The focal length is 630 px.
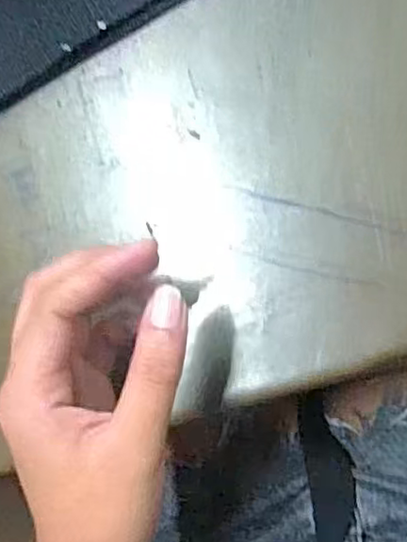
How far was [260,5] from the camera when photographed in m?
0.303

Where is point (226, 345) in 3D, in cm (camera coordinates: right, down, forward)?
(1.2, 3.5, 29.0)

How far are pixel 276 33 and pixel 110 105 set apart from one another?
0.279 ft

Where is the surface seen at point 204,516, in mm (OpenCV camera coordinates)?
(2, 163, 412)

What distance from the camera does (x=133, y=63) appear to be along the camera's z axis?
1.008 ft

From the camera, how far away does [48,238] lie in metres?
0.308

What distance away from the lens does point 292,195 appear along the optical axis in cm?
29.3

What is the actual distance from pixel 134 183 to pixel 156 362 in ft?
0.366

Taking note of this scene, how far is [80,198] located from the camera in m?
0.307

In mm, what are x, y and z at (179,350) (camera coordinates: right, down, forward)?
(-8, 29, 225)

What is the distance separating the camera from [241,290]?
291 millimetres

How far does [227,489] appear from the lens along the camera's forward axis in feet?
1.362

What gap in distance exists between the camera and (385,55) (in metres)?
0.292

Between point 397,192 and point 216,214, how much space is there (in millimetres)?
84

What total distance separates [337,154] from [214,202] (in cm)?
6.1

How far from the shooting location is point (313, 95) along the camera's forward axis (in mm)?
295
